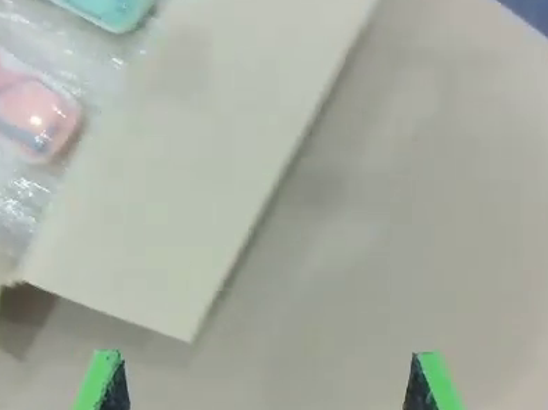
Looking at the surface at [175, 71] and the surface at [13, 302], what sits nearer the lens is the surface at [175, 71].
The surface at [409, 111] lies at roughly 415 millimeters from the camera.
The surface at [455, 71] lies at roughly 421 millimeters from the camera.
Going straight from the surface at [409, 111] to the surface at [240, 364] covers 257 millimeters.
The image puts the surface at [447, 40] at a depth of 421 millimeters.
The distance between the camera and the surface at [240, 364] comes out to 394 millimeters.
Relative to the camera, the surface at [351, 245] sits at a depth of 407 millimeters.
